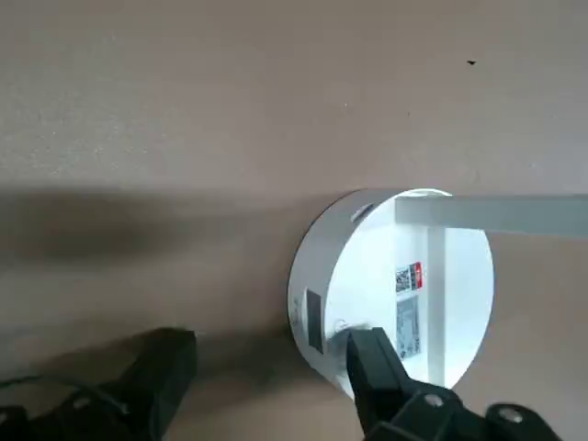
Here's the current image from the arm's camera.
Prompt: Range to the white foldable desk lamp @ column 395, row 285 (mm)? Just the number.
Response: 174

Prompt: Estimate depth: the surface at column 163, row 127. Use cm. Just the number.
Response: 15.1

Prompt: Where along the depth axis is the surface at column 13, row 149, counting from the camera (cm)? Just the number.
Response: 12.8

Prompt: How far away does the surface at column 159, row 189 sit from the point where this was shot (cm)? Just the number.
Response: 15.2

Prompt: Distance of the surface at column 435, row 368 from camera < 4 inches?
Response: No

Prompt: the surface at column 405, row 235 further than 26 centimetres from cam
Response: No

